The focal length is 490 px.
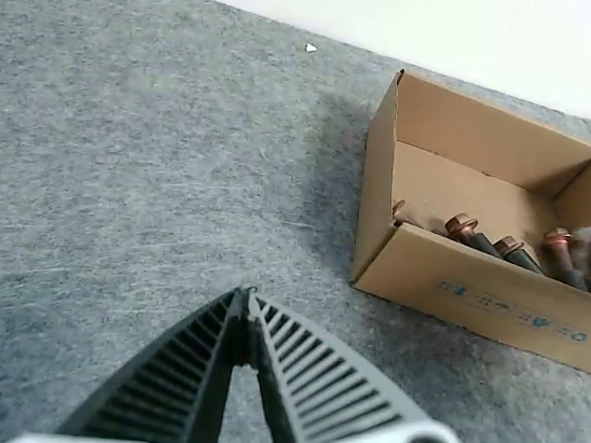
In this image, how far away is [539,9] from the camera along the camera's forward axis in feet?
1.344

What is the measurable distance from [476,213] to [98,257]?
0.236 meters

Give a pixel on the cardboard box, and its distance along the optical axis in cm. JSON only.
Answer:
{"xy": [439, 271], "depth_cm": 23.2}

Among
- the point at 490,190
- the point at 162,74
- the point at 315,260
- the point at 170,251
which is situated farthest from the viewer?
the point at 490,190

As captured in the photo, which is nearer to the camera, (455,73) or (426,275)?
(426,275)

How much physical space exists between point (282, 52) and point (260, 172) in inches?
5.79

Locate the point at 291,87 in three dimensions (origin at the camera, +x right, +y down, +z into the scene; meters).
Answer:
(-0.003, -0.099, 0.361)

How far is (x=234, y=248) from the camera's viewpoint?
0.802 ft

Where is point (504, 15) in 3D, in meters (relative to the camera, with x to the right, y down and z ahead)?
(0.173, -0.171, 0.415)

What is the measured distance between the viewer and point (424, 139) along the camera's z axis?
0.349 m

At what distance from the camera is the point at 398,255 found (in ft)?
0.752

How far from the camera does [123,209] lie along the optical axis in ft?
0.778

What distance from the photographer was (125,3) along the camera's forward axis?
36.2cm

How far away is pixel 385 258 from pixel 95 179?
14.9cm

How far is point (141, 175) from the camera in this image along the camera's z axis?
256 millimetres

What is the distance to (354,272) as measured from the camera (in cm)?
25.2

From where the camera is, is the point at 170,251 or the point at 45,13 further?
the point at 45,13

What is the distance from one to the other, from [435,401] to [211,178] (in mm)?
161
